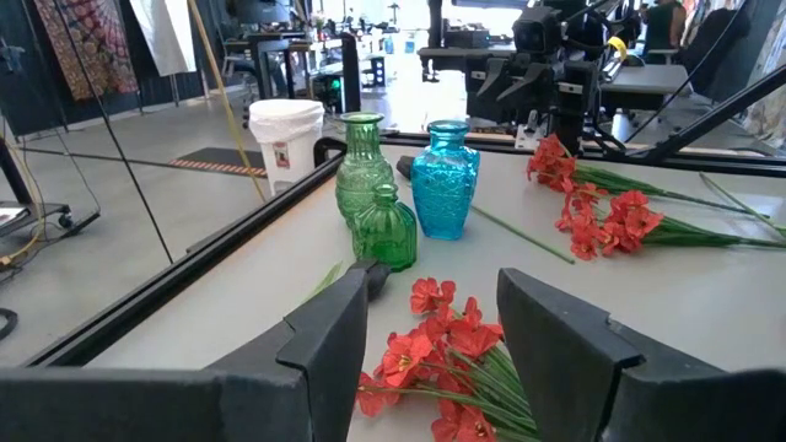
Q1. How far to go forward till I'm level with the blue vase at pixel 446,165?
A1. around 320 millimeters

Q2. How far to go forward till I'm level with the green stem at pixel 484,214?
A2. around 395 millimeters

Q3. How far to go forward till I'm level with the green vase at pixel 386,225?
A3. around 274 millimeters

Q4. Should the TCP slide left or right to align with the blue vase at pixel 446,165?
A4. right

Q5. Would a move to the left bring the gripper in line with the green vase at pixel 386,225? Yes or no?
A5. yes

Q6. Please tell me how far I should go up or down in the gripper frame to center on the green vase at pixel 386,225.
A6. 79 millimeters down

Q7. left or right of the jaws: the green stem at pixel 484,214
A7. right

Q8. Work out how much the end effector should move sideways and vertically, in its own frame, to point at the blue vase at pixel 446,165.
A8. 42 millimeters right, 29 millimeters down

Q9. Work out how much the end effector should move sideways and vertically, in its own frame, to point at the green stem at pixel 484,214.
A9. 103 millimeters right, 108 millimeters down

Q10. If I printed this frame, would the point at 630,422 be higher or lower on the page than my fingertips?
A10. lower

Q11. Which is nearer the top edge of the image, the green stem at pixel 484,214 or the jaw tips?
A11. the green stem at pixel 484,214

